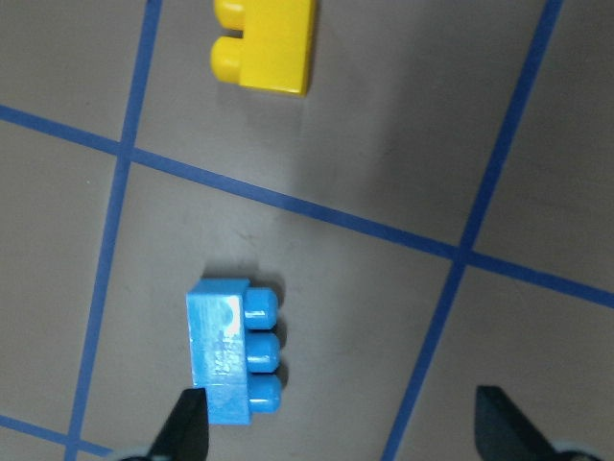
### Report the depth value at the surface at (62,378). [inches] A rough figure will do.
13 inches

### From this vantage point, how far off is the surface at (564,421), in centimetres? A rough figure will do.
33 centimetres

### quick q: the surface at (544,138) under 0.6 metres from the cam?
Yes

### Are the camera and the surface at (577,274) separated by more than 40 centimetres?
No

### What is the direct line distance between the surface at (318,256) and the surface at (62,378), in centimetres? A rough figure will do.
22 centimetres

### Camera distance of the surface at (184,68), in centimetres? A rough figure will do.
29 centimetres

